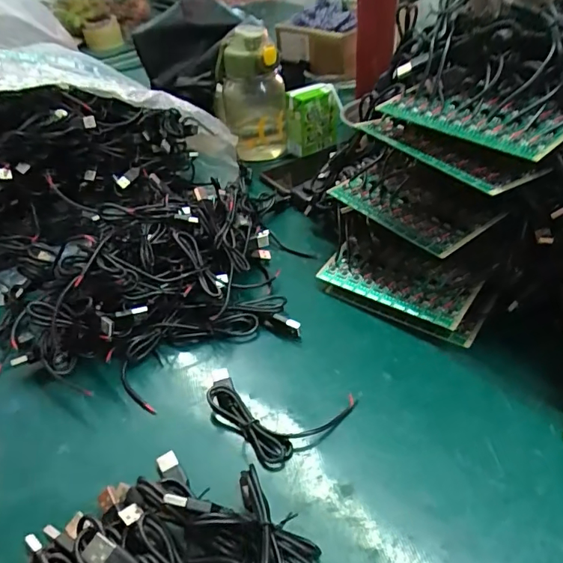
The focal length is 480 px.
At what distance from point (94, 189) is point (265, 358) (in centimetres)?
36.0

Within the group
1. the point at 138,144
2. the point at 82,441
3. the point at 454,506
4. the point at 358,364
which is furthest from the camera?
the point at 138,144

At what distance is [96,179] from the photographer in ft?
1.966

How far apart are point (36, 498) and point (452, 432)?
291 millimetres

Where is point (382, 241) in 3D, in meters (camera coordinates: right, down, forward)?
(0.103, -0.041, 0.486)

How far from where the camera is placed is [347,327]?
1.439 feet

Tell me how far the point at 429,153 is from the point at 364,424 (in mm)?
224

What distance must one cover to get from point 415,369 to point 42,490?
11.45 inches

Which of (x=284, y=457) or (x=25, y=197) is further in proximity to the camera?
(x=25, y=197)

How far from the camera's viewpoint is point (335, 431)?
35.3 centimetres

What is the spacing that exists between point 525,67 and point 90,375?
1.418 feet

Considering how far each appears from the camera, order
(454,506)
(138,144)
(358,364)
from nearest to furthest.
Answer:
(454,506) < (358,364) < (138,144)

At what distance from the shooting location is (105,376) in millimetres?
402

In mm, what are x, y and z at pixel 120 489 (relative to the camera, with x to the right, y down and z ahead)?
(-105, 136, 311)

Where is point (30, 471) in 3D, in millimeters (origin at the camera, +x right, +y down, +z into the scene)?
(-177, 134, 335)

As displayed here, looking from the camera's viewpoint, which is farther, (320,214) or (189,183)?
(189,183)

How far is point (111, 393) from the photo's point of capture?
387 mm

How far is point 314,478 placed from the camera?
325mm

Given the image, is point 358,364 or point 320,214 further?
point 320,214

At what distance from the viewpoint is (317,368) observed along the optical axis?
1.312ft

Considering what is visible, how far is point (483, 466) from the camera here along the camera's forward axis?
32.7 cm

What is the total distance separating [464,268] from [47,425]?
0.374 meters

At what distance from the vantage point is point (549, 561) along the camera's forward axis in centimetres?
27.8
